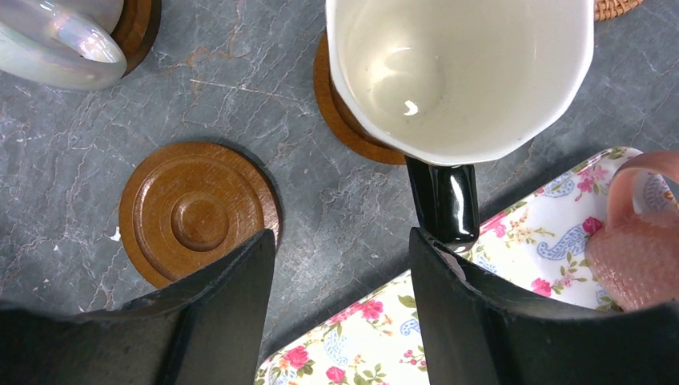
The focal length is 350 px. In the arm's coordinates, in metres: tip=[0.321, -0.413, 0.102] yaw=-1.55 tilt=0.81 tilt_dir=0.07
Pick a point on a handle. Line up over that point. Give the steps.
Handle: at (444, 200)
Spot straight below the gripper: (348, 211)
Error right in the picture ≈ 0.038 m
Error up in the picture ≈ 0.017 m
Picture right, in the arm's axes = (cos(yaw), sin(yaw)) = (cos(-1.55), sin(-1.55)) = (0.021, -1.000)
Picture up, in the arm's axes = (-sin(yaw), cos(yaw)) = (1.000, 0.021)
Move = error right * picture right + error up * picture up = 0.038 * (0.021, -1.000) + 0.017 * (1.000, 0.021) = (0.018, -0.038) m
Target = tip + move = (0.321, -0.413) + (0.018, -0.038) = (0.339, -0.451) m
Length of the move = sqrt(0.018^2 + (-0.038)^2) = 0.042 m
Already lined up (within 0.02 m)? 0.042 >= 0.02, so no
